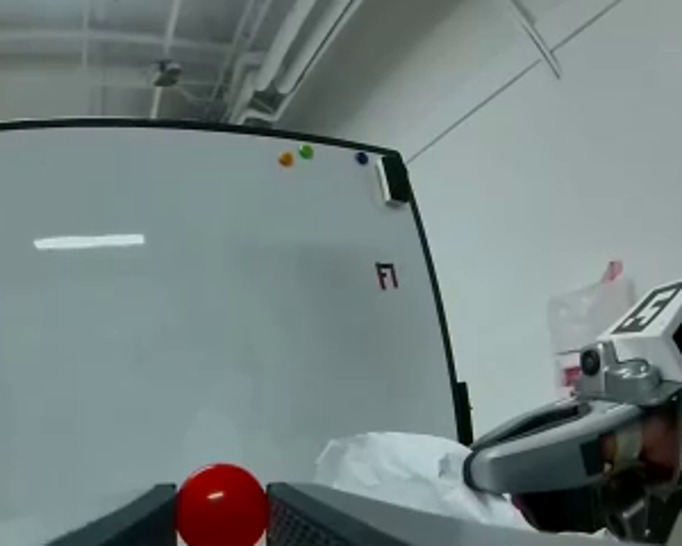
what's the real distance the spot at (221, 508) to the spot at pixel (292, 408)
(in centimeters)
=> The distance is about 48.3cm.
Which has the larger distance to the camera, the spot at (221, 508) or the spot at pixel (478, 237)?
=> The spot at pixel (478, 237) is deeper.
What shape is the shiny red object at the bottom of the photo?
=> Round, like a ball.
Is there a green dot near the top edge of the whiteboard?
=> Yes, there is.
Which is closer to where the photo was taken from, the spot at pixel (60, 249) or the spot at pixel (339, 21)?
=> Should be the spot at pixel (60, 249).
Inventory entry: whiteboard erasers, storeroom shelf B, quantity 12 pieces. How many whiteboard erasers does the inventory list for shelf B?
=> The inventory lists 12 pieces.
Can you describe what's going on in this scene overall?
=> A large whiteboard with a dark frame fills much of the view, with a few small colored dots and an eraser-like object near its top right corner. At the bottom, a shiny red ball sits between two dark gripper fingers, and another grey gripper-like device is at the right beside some crumpled white material. Pipes run along the ceiling above.
